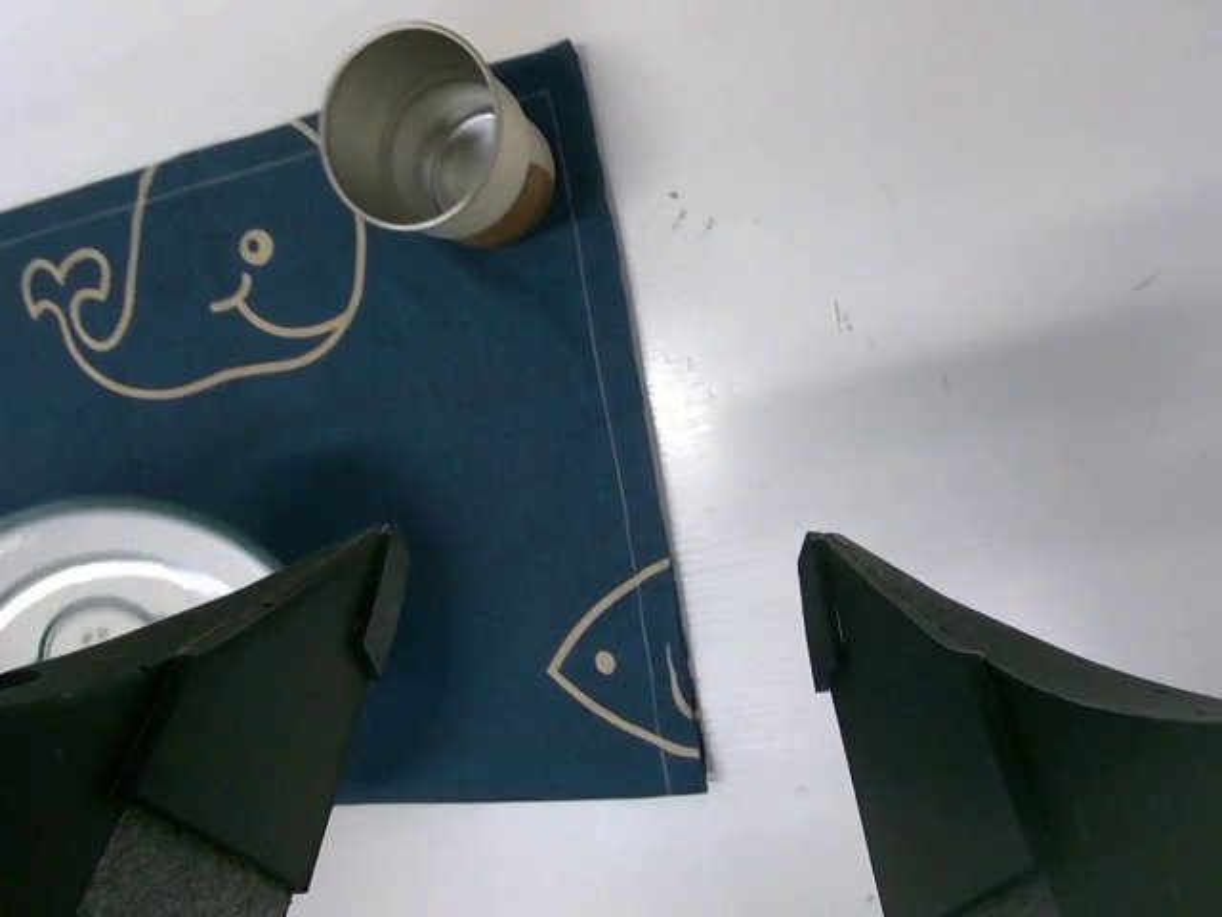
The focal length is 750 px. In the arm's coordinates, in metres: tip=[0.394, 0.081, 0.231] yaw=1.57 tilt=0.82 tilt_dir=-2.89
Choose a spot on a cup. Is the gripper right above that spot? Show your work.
Cup: at (424, 125)
Where the gripper would land: (736, 459)
Offset right in the picture ~ -0.139 m
Offset up in the picture ~ 0.154 m
Picture right, in the arm's axes = (cos(yaw), sin(yaw)) = (cos(1.57), sin(1.57)) = (0.001, 1.000)
Picture up, in the arm's axes = (-sin(yaw), cos(yaw)) = (-1.000, 0.001)
Move = offset right * picture right + offset up * picture up = -0.139 * (0.001, 1.000) + 0.154 * (-1.000, 0.001) = (-0.154, -0.139) m
New position = tip + move = (0.394, 0.081) + (-0.154, -0.139) = (0.240, -0.058) m
Distance to move = sqrt((-0.154)**2 + (-0.139)**2) = 0.207 m
Lined up (within 0.02 m)? 0.207 >= 0.02, so no
